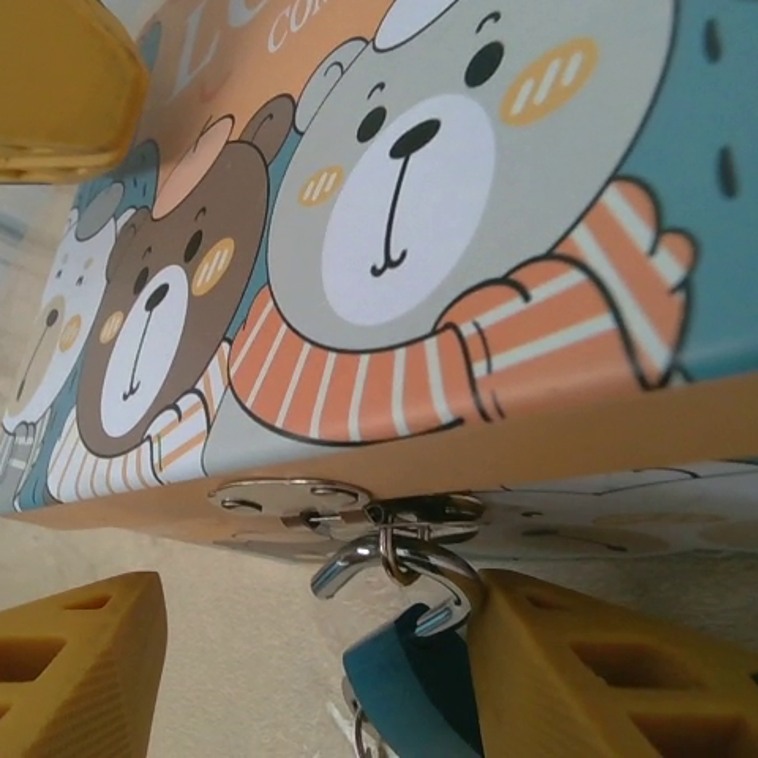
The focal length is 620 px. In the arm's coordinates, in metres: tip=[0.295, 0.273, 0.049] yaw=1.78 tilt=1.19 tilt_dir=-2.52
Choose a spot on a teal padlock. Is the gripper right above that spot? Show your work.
Teal padlock: pixel (409, 698)
Going straight down, the gripper lands at: (402, 617)
Gap right in the picture: about -0.001 m
Gap up in the picture: about -0.012 m
Picture right, in the arm's axes = (cos(yaw), sin(yaw)) = (cos(1.78), sin(1.78)) = (-0.208, 0.978)
Picture up, in the arm's axes = (-sin(yaw), cos(yaw)) = (-0.978, -0.208)
Move = gap right * picture right + gap up * picture up = -0.001 * (-0.208, 0.978) + (-0.012) * (-0.978, -0.208) = (0.012, 0.002) m
Target = tip + move = (0.295, 0.273) + (0.012, 0.002) = (0.307, 0.275) m
Length of the move = sqrt(0.012^2 + 0.002^2) = 0.012 m
Lined up (within 0.02 m)? 0.012 < 0.02, so yes
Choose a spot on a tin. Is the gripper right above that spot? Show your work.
Tin: pixel (476, 237)
Going straight down, the gripper lands at: (402, 617)
Gap right in the picture: about 0.053 m
Gap up in the picture: about 0.013 m
Picture right, in the arm's axes = (cos(yaw), sin(yaw)) = (cos(1.78), sin(1.78)) = (-0.208, 0.978)
Picture up, in the arm's axes = (-sin(yaw), cos(yaw)) = (-0.978, -0.208)
Move = gap right * picture right + gap up * picture up = 0.053 * (-0.208, 0.978) + 0.013 * (-0.978, -0.208) = (-0.024, 0.049) m
Target = tip + move = (0.295, 0.273) + (-0.024, 0.049) = (0.271, 0.322) m
Length of the move = sqrt((-0.024)^2 + 0.049^2) = 0.055 m
Lined up (within 0.02 m)? 0.055 >= 0.02, so no
